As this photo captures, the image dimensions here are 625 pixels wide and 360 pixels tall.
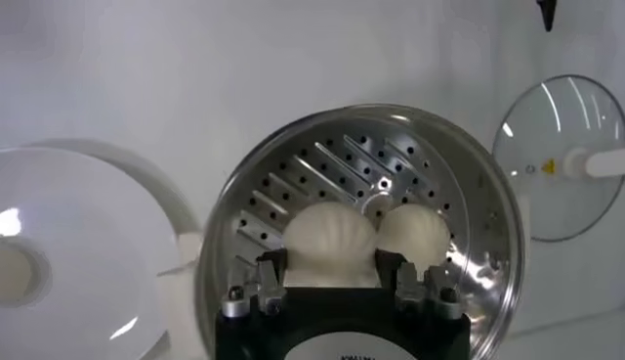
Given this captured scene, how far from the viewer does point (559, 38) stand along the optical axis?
55.9 centimetres

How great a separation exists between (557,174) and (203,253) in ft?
1.96

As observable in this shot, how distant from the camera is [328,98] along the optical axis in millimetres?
474

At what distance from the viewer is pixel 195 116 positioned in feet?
1.43

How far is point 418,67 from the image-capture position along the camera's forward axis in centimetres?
50.2

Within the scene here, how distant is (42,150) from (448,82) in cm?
57.0

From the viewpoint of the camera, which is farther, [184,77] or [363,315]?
[184,77]

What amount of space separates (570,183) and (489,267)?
39.9 cm

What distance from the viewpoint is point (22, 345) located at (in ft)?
1.37

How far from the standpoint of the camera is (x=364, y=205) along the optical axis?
339 mm

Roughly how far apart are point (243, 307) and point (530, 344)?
656mm

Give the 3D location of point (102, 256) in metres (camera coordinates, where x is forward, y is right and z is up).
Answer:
(0.425, -0.283, -0.096)

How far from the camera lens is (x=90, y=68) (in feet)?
1.31

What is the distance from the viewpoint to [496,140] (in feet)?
1.80

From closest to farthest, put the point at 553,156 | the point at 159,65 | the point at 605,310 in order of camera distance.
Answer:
the point at 159,65, the point at 553,156, the point at 605,310

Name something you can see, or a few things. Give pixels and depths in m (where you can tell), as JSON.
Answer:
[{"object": "held baozi", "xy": [328, 245]}, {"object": "steamer floor", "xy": [322, 166], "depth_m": 0.325}]

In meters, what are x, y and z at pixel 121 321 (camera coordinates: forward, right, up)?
(0.436, -0.264, -0.186)

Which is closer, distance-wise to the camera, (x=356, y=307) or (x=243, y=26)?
(x=356, y=307)
